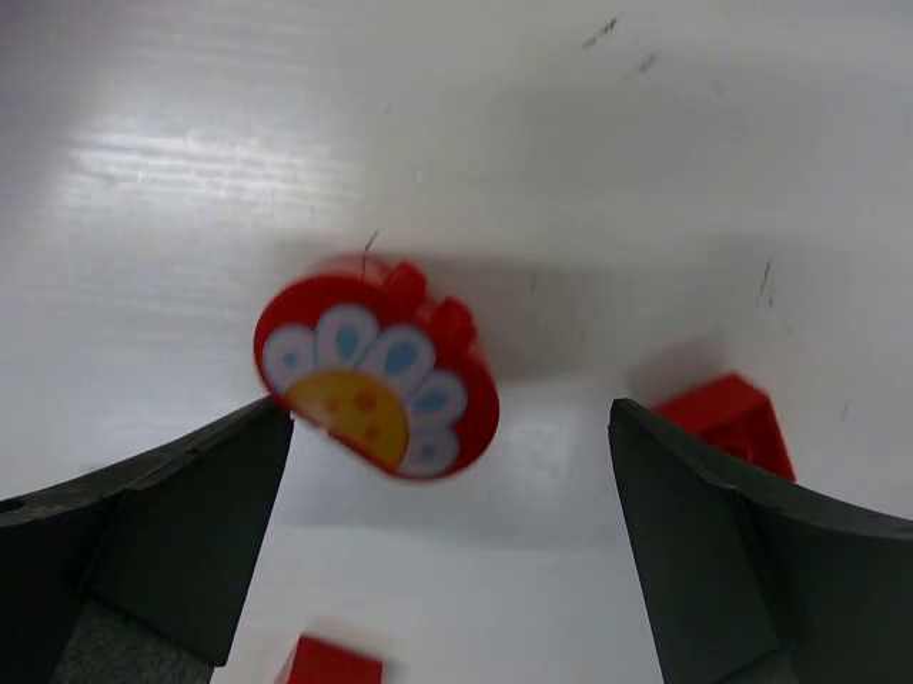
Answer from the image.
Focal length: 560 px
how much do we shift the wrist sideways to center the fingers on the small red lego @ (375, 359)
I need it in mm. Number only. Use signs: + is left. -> 16
